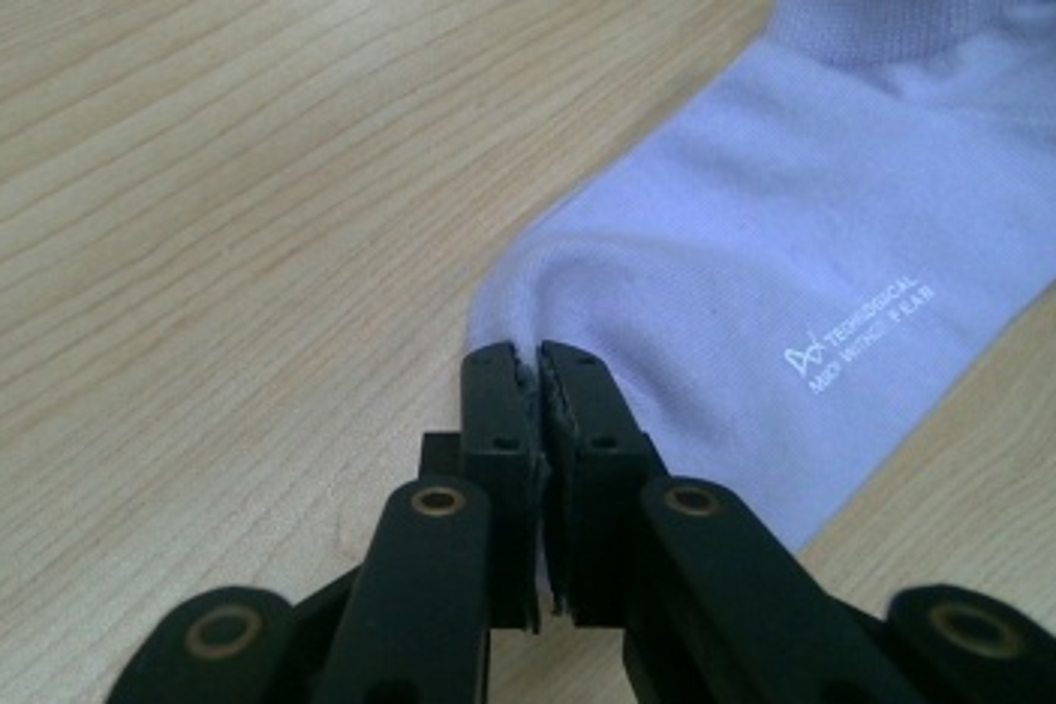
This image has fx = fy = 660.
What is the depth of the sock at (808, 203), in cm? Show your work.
Actual size ≈ 8.3 cm
Endpoints: (699, 96), (967, 360)
Size in pixels = √((967 - 699)² + (360 - 96)²) = 376 px
Distance from the camera = focal length × actual size / size in pixels = 660 × 8.3 / 376 = 14.6 cm
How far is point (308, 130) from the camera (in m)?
0.15
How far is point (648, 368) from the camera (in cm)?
11.9
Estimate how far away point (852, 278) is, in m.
0.14
